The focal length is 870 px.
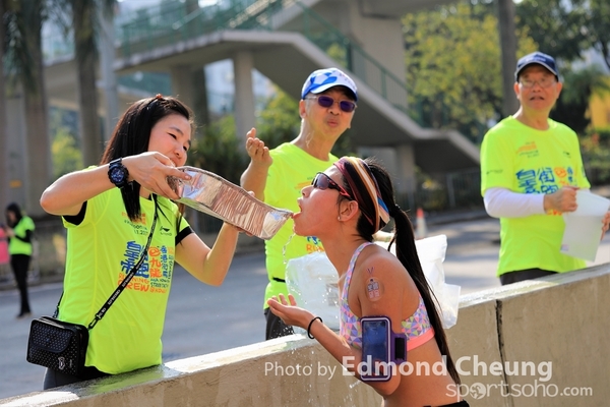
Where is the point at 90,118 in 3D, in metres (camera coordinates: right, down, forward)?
(-6.31, -2.50, 25.61)

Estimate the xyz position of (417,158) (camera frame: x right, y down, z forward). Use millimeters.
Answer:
(4564, -1838, 35281)

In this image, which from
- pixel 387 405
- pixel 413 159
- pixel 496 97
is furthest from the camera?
pixel 496 97

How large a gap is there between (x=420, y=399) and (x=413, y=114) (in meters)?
28.7

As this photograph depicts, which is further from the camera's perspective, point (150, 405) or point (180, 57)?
point (180, 57)

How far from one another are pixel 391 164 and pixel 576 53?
625 inches

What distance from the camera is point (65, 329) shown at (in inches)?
128

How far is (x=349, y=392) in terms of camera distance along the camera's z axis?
13.4ft

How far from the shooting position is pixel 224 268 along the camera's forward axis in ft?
12.7

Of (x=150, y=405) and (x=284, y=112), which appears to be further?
(x=284, y=112)

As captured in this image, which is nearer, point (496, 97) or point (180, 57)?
point (180, 57)

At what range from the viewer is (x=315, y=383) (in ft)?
13.0

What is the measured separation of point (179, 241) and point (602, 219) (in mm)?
2923

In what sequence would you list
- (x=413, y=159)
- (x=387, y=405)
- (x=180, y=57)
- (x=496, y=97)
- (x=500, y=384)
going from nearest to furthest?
1. (x=387, y=405)
2. (x=500, y=384)
3. (x=180, y=57)
4. (x=413, y=159)
5. (x=496, y=97)

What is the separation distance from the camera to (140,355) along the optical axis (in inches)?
136

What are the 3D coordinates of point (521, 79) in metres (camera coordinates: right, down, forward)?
(1.44, -0.82, 5.78)

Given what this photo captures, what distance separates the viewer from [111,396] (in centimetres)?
313

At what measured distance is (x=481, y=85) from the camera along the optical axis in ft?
123

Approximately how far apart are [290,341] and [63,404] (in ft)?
4.14

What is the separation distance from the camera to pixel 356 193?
10.6 ft

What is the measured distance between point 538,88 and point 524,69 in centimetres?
16

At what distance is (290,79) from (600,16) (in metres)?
21.5

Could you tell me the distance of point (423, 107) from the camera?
106 ft
